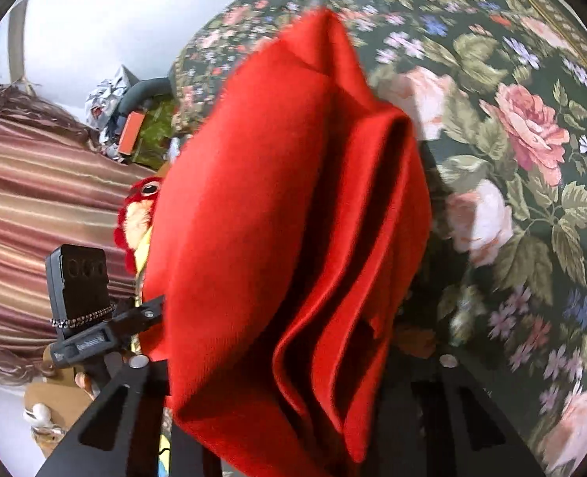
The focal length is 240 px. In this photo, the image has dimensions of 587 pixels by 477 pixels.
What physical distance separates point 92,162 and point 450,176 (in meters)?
2.032

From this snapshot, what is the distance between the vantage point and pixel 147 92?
3.554 ft

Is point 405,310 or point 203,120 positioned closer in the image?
point 405,310

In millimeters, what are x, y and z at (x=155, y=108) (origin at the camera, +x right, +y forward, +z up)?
(-880, 1196, 834)

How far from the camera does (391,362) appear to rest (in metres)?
0.075

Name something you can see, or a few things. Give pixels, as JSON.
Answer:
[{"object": "dark green floral cover", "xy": [533, 136]}]

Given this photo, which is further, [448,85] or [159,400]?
[448,85]

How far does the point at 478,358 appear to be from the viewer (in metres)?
0.073

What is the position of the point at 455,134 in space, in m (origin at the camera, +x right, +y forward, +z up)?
(0.076, 0.087, 0.049)

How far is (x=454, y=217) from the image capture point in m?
0.088

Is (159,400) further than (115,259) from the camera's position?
No

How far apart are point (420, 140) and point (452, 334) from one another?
0.298 ft

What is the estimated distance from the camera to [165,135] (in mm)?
1254

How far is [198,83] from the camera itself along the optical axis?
1.223 ft

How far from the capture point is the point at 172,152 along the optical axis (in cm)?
50.1

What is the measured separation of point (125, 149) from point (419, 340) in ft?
5.308

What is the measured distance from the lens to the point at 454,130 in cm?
8.7

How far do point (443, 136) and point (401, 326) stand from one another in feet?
0.301
